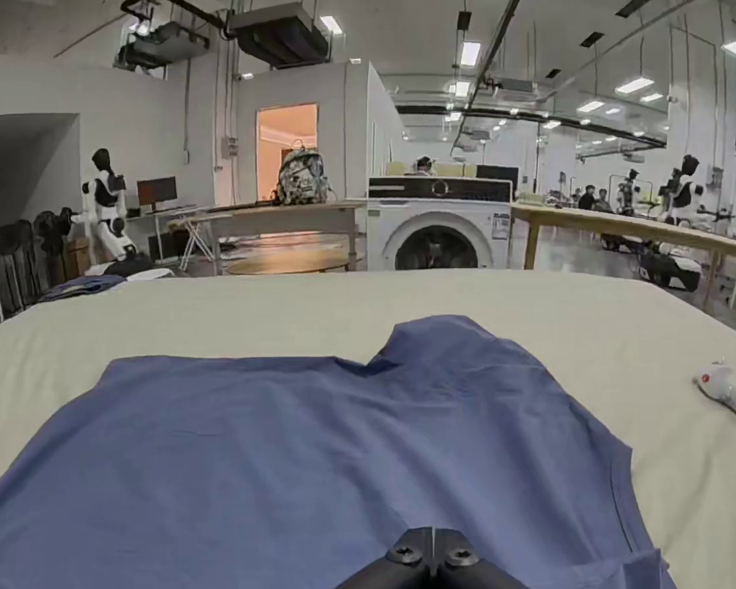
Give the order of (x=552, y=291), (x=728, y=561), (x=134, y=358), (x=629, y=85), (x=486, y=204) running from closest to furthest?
(x=728, y=561)
(x=134, y=358)
(x=552, y=291)
(x=486, y=204)
(x=629, y=85)

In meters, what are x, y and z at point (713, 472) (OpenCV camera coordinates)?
(0.323, 0.154, 0.220)

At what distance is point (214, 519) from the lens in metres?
0.25

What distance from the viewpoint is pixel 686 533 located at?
0.561 ft

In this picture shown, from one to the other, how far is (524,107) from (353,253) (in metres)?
7.80

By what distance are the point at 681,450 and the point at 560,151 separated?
28.160 feet

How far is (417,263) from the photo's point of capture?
1.61 metres

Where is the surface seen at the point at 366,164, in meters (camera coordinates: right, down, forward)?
(-0.079, -2.250, 6.349)

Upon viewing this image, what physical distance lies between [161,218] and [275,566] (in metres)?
6.04

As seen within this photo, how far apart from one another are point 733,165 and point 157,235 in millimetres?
9230

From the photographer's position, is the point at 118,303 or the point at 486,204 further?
the point at 486,204

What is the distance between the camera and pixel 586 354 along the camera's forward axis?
48.6 cm

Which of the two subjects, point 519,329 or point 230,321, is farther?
point 230,321

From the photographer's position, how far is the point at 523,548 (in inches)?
7.98

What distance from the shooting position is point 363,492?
0.28 meters

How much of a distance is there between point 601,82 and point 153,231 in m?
9.17

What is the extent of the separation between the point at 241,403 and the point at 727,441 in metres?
0.56

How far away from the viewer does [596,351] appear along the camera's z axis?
0.49 m

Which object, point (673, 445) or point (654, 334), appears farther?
point (654, 334)

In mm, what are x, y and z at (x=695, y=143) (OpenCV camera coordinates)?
(5148, -2859, 4352)

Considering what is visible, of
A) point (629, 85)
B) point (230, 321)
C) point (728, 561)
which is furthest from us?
point (629, 85)

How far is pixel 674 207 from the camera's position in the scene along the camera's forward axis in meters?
3.22

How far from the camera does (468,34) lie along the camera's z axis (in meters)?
6.83
